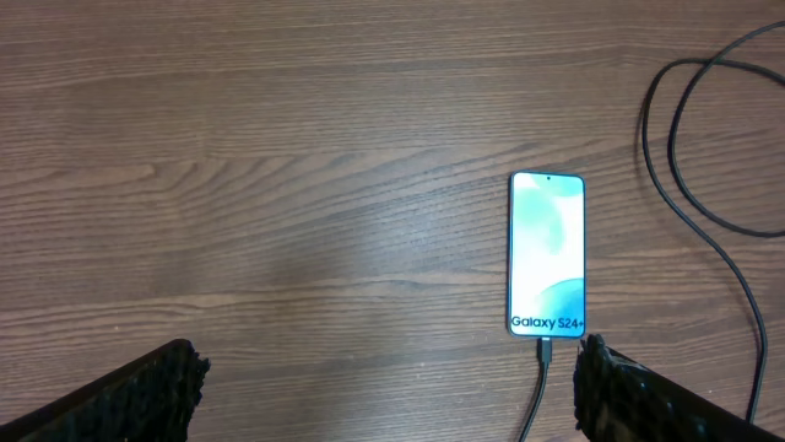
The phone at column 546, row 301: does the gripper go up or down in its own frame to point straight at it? down
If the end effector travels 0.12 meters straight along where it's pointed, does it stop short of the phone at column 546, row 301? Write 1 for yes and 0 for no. 1
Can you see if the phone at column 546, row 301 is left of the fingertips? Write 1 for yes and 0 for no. 0
